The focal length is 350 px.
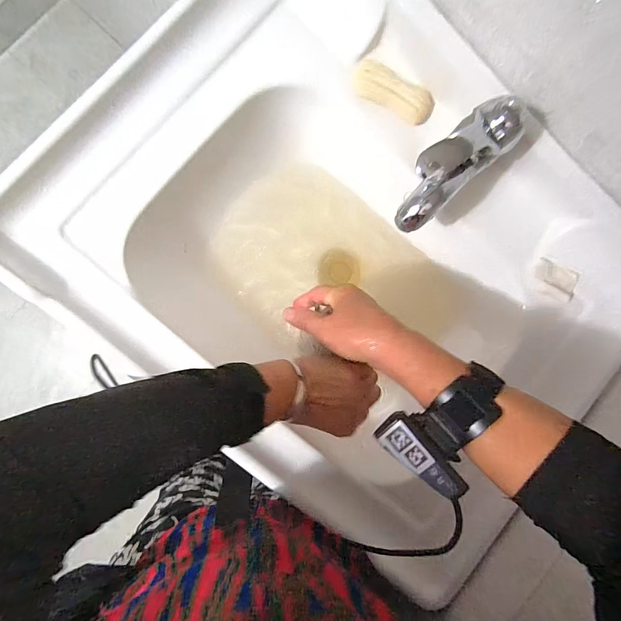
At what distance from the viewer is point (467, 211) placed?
42.6 centimetres

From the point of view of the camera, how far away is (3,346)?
1.048 m

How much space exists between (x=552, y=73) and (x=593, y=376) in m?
0.332

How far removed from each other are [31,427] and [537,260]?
1.653 feet

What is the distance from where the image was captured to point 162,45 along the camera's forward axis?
33.3 cm

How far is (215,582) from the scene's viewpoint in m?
0.218

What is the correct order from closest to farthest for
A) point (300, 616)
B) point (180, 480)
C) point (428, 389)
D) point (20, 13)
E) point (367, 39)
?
point (300, 616)
point (428, 389)
point (367, 39)
point (180, 480)
point (20, 13)

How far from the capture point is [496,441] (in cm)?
23.1

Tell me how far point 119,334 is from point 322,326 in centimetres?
20.0

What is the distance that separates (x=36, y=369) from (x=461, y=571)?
1218 mm

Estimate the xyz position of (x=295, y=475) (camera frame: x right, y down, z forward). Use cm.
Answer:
(-1.6, 17.7, 37.4)

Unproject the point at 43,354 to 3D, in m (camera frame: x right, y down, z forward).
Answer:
(-0.806, 0.132, 1.058)

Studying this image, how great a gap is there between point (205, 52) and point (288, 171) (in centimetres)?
15.0

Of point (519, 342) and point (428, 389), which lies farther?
point (519, 342)

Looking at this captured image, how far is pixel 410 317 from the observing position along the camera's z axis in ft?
1.646

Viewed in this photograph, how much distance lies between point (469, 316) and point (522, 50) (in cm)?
28.5

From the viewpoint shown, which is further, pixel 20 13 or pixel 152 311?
pixel 20 13

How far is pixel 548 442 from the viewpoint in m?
0.216

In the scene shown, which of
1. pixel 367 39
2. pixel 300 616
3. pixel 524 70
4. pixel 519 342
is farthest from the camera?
pixel 519 342

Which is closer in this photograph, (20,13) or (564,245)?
(564,245)

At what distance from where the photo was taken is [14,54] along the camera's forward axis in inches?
40.87

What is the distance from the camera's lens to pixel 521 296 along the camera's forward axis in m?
0.430

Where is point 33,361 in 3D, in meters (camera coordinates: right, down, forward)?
(-0.836, 0.155, 1.057)
